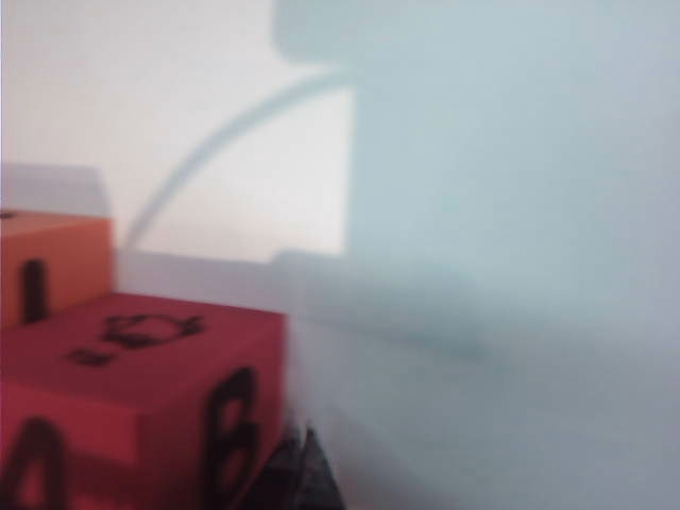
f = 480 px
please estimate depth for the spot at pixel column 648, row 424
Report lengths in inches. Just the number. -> 3.9
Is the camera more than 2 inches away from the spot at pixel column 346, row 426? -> yes
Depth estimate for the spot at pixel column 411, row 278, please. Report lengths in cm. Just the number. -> 10.8
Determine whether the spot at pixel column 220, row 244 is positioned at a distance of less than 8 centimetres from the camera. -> no
